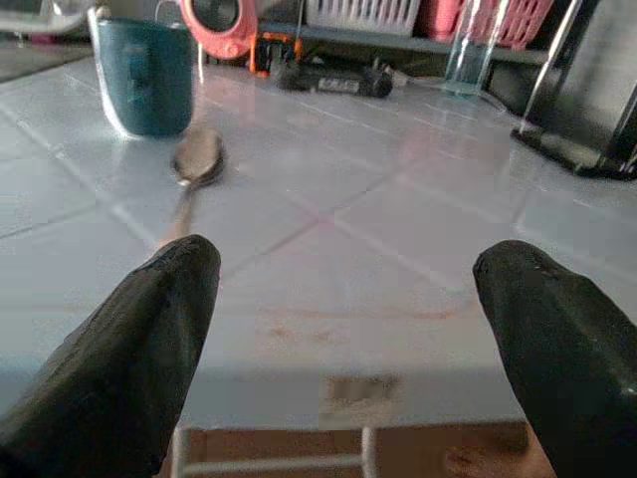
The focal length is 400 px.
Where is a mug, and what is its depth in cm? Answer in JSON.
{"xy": [142, 57], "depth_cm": 31.7}
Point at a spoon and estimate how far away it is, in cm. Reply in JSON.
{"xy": [200, 154], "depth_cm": 30.3}
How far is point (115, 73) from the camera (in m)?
0.321
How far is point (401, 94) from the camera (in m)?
0.704
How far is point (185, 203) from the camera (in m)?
0.250
